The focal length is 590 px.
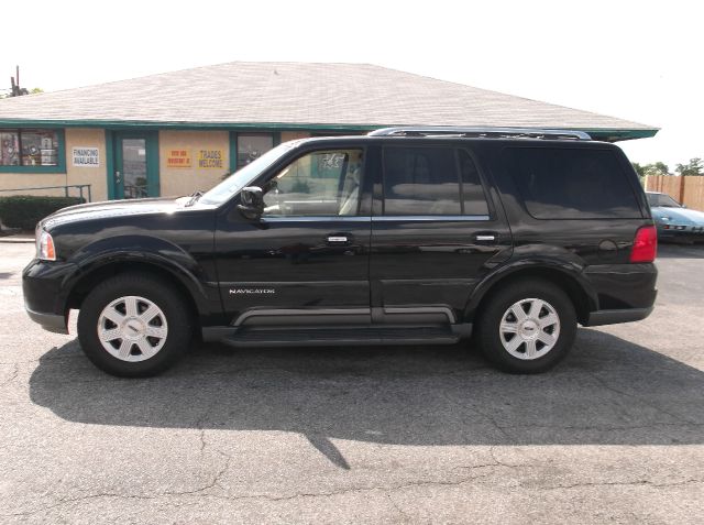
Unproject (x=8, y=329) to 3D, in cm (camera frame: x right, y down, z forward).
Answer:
(-346, 68, 590)

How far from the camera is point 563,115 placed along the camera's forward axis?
18.5m

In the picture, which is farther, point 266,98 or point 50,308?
point 266,98

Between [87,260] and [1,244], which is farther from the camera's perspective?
[1,244]

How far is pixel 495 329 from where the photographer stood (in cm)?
475

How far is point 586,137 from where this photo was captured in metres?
5.07

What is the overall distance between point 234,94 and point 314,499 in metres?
17.9

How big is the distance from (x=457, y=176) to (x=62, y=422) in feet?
11.0

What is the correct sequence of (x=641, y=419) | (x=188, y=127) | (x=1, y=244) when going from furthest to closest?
(x=188, y=127) → (x=1, y=244) → (x=641, y=419)

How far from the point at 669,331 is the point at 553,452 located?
3.68 metres

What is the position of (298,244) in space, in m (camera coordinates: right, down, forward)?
(-0.41, -0.14, 4.50)

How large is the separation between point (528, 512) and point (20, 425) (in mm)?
3076

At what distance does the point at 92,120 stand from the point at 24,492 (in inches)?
601

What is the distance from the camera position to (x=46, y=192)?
17.3 metres

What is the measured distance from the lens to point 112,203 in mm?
5219

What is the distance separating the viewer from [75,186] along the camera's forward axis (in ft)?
55.1

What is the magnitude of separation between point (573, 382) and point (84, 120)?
15.6m

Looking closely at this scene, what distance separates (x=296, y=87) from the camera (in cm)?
2041

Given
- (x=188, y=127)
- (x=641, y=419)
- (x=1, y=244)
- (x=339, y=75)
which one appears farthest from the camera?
(x=339, y=75)

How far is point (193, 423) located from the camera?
3.81 m

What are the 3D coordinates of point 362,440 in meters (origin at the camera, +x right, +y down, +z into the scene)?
(0.06, 1.09, 3.60)

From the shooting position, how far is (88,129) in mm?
17188

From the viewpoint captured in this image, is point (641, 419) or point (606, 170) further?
point (606, 170)
